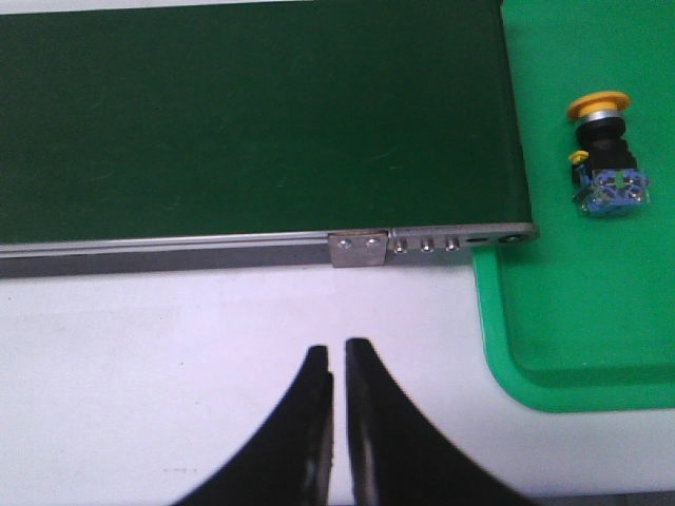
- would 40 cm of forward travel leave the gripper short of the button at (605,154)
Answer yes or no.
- No.
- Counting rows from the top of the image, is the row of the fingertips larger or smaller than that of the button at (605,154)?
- Larger.
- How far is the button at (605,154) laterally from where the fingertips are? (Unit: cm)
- Right: 16.7 cm.
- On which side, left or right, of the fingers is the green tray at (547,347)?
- Right.
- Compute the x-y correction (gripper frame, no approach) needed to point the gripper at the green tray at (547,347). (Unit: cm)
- Right: 12.8 cm; down: 10.1 cm.
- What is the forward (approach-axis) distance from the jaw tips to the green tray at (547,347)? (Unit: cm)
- 17.5 cm.
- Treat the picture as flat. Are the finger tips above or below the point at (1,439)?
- Above.
